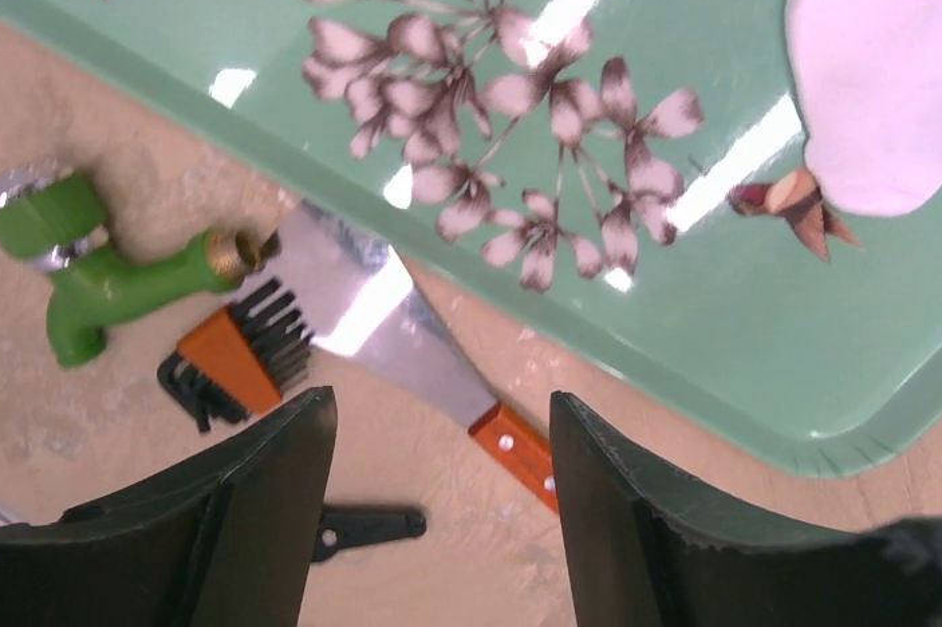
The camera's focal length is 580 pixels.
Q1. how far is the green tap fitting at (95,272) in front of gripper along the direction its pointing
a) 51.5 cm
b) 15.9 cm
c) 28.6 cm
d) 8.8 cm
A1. d

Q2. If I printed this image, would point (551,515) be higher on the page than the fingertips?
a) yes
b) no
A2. b

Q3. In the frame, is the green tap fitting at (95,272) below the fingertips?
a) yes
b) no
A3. b

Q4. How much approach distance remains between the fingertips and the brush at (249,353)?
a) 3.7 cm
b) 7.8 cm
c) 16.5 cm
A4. b

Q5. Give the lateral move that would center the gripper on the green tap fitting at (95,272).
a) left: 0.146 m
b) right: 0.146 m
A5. a

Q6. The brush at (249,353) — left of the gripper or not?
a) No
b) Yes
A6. b

